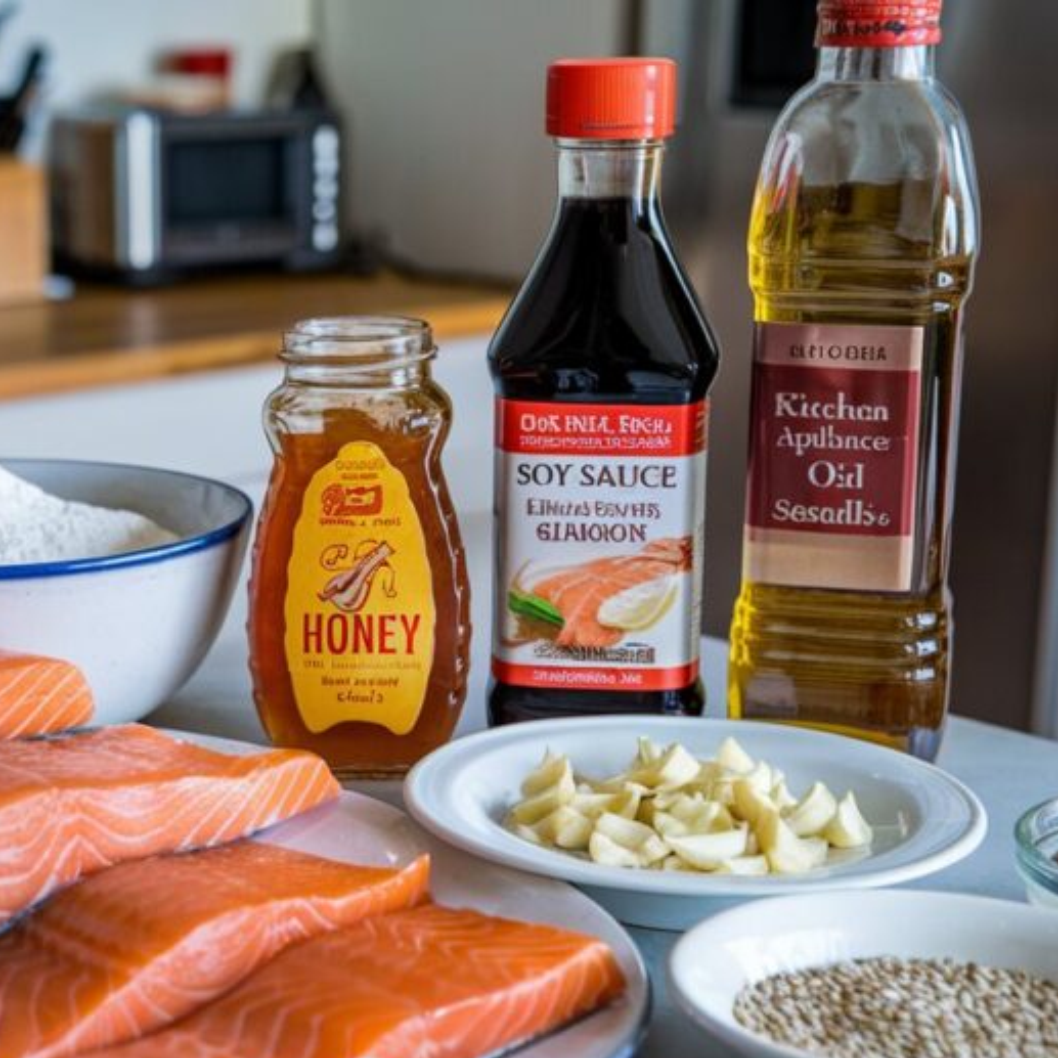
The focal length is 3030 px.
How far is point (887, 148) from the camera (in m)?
0.874
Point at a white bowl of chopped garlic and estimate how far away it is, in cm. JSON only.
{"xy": [692, 813], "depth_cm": 79.6}
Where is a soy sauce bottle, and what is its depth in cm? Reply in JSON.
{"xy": [600, 428], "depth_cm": 86.0}
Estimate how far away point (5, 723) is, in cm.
81.3
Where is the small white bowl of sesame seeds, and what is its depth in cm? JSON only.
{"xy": [950, 1011], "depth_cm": 70.9}
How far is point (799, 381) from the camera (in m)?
0.861
